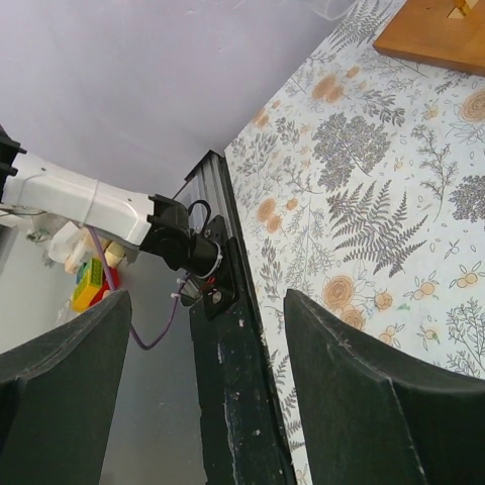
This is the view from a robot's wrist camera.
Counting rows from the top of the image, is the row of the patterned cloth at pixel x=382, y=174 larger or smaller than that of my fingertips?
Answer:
smaller
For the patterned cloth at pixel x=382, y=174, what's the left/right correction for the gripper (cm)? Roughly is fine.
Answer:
right 20 centimeters
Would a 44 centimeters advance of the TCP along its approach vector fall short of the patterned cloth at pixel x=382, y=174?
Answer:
nope
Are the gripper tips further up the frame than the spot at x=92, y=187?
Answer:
nope
